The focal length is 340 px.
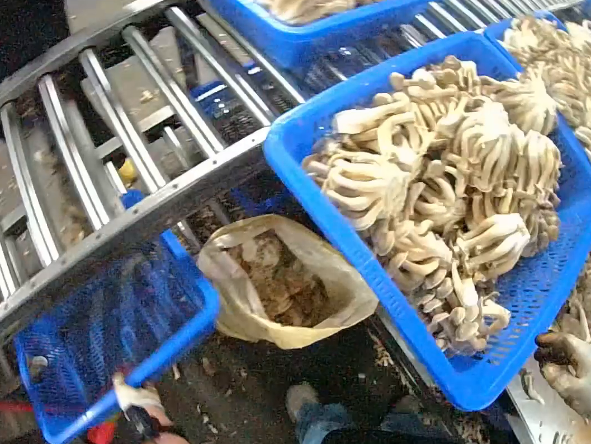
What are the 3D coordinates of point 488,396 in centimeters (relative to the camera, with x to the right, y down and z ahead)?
(26.0, 22.8, 36.2)

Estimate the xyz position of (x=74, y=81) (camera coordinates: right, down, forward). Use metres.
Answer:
(-0.779, -0.508, 0.964)

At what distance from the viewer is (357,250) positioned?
39.5 centimetres

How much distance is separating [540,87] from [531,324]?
427 millimetres

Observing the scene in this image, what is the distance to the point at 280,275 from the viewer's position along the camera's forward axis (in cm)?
93.0

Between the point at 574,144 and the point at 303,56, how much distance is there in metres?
0.64

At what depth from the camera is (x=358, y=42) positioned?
74.2 centimetres

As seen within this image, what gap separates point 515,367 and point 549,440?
0.43 metres

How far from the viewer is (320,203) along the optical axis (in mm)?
405

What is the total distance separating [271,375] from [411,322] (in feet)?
3.23

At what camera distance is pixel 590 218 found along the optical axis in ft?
1.76

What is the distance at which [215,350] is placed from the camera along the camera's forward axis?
1226 millimetres

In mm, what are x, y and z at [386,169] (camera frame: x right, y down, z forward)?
(125, -71, 456)

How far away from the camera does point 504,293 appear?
0.56m

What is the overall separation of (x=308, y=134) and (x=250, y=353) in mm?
1017

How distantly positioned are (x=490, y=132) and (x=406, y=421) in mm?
1122

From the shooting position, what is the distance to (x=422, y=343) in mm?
377

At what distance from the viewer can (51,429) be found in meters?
0.54
